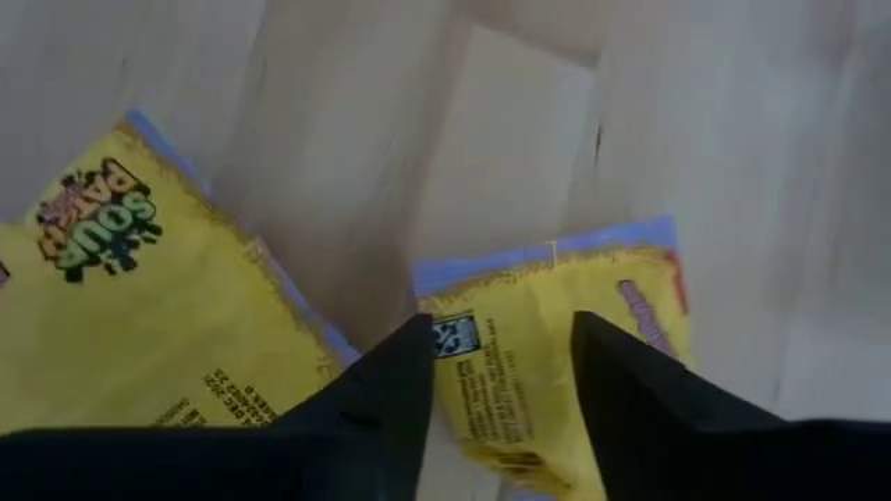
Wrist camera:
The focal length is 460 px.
How far is the yellow candy packet located at (503,299) from the end of the gripper fingers?
It measures 0.9 centimetres.
